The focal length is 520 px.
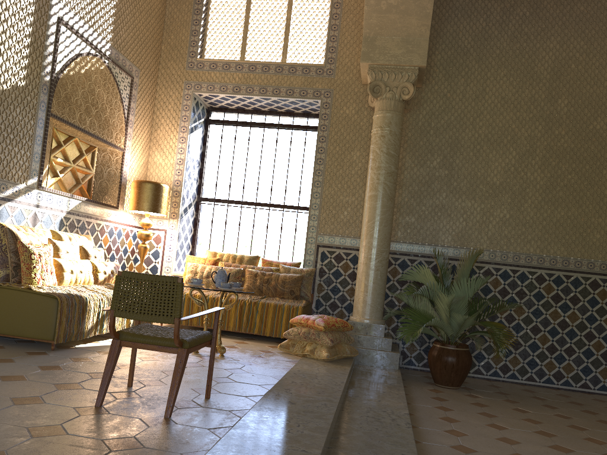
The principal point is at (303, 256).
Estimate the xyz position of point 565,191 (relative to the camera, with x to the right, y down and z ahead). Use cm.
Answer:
(509, -127, 1021)

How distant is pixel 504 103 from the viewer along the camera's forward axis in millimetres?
10447

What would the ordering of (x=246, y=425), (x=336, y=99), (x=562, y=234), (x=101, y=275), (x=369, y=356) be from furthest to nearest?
(x=336, y=99) > (x=562, y=234) > (x=369, y=356) > (x=101, y=275) > (x=246, y=425)

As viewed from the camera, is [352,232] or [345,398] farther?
[352,232]

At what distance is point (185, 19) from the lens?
1153cm

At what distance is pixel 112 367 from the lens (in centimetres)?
472

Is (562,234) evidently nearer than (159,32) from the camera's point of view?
Yes

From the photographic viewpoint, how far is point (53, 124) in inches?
336

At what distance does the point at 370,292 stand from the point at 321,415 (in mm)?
4842

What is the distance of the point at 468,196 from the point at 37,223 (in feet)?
25.6

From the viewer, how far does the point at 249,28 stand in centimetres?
1157

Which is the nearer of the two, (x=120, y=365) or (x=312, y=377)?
(x=120, y=365)

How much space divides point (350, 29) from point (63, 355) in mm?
8436

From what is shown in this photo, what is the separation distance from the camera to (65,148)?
8.97 metres

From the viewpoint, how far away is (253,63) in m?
11.2

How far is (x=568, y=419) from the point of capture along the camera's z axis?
7.69m

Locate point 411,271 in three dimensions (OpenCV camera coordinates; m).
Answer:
(1.96, 0.26, 9.49)

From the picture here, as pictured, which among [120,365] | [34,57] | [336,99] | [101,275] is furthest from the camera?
[336,99]

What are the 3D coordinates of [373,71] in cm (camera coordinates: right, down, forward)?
(131, -347, 982)

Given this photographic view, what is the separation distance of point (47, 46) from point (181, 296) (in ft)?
18.3

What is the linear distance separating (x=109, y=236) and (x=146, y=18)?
4.58 metres

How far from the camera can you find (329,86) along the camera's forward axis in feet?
36.1

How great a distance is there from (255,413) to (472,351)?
261 inches
